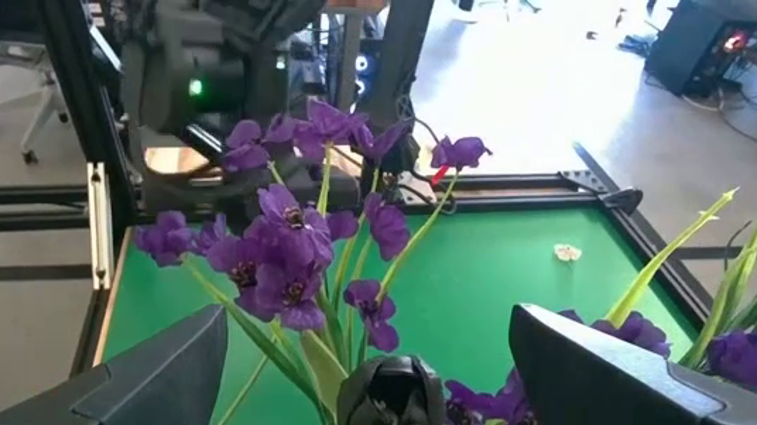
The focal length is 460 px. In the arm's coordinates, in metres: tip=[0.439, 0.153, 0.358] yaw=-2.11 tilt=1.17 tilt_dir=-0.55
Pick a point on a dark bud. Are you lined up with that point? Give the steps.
Dark bud: pixel (390, 403)
Spot straight below the gripper: (366, 406)
Offset right in the picture ≈ 0.008 m
Offset up in the picture ≈ 0.001 m
Picture right, in the arm's axes = (cos(yaw), sin(yaw)) = (cos(-2.11), sin(-2.11)) = (-0.513, -0.858)
Picture up, in the arm's axes = (-sin(yaw), cos(yaw)) = (0.858, -0.513)
Move = offset right × picture right + offset up × picture up = 0.008 × (-0.513, -0.858) + 0.001 × (0.858, -0.513) = (-0.003, -0.007) m
Goal = tip + move = (0.439, 0.153) + (-0.003, -0.007) = (0.436, 0.146) m
Distance to move = √((-0.003)² + (-0.007)²) = 0.008 m
Lined up (within 0.02 m)? 0.008 < 0.02, so yes
